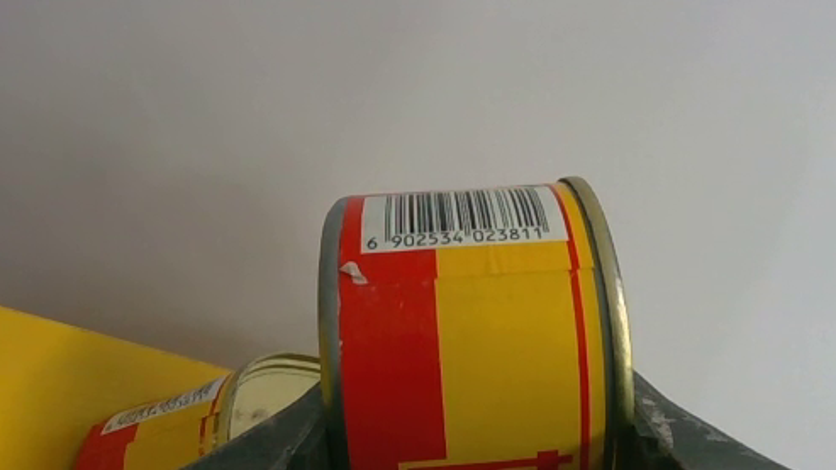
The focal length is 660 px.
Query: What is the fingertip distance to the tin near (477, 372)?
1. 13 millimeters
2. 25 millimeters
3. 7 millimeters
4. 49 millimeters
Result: 4
